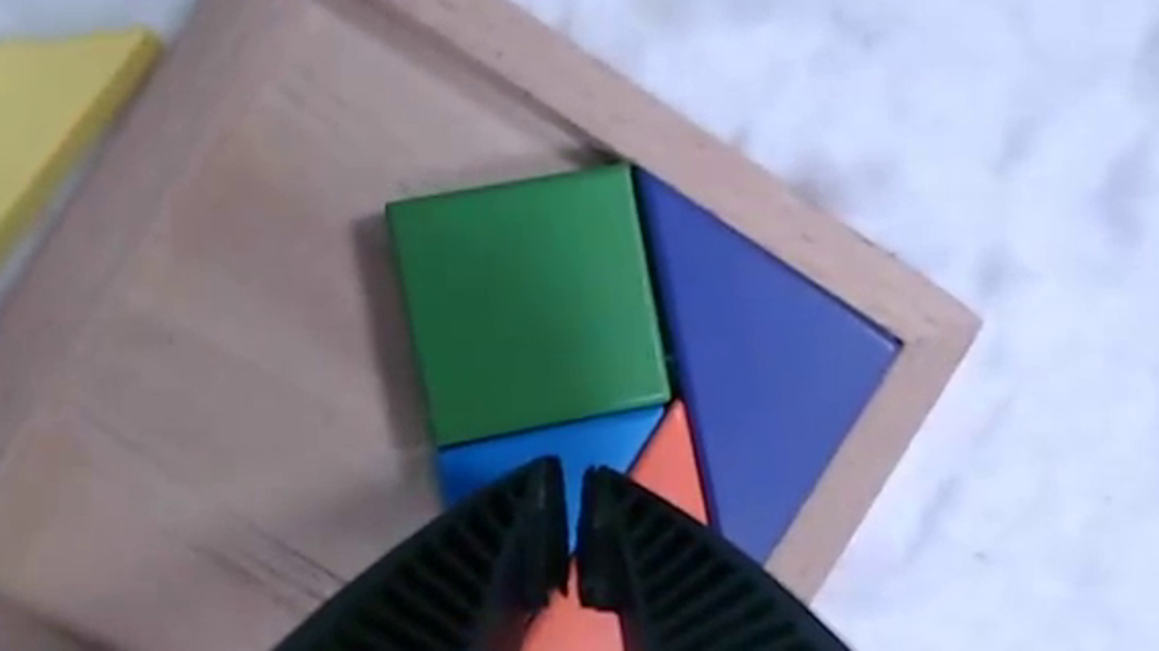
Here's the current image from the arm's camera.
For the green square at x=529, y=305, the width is 0.03 m.
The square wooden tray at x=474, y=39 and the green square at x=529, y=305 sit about 0.04 m from each other.
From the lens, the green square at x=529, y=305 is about 0.13 m away.
